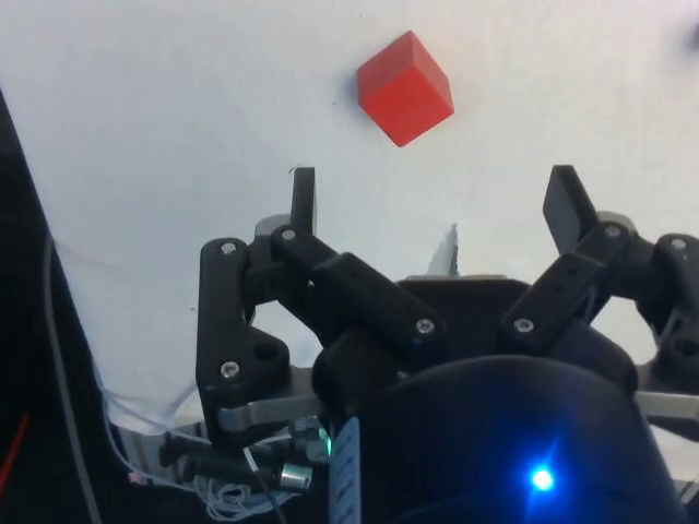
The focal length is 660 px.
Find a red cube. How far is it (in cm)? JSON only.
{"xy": [404, 86], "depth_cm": 45.6}
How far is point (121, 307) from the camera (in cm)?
70.0
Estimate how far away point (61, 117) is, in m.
0.541
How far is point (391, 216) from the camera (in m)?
0.603
